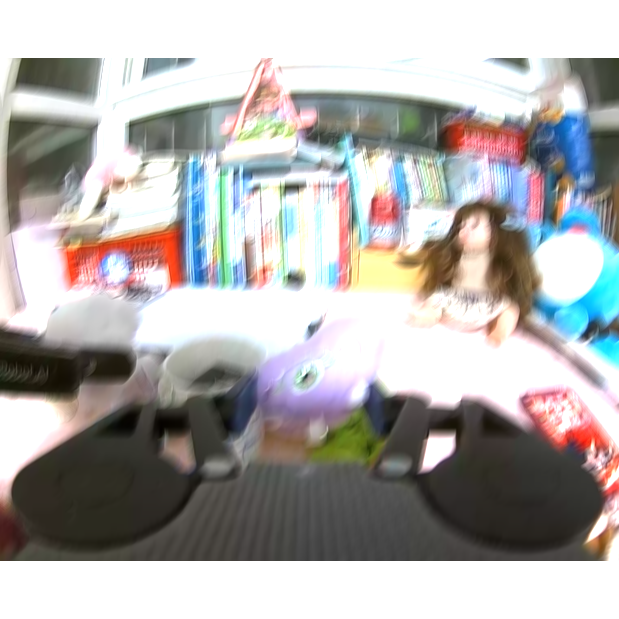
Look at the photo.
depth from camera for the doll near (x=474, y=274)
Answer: Roughly 45.9 centimeters.
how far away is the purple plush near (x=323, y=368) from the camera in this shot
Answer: Roughly 12.7 centimeters from the viewpoint.
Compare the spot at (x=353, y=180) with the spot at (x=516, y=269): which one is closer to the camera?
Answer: The spot at (x=516, y=269) is nearer.
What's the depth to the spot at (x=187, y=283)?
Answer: Around 66.0 centimeters.
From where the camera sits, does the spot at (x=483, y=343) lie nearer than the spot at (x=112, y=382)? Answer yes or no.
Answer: No
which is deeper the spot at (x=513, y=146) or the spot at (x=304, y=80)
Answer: The spot at (x=304, y=80), by depth.
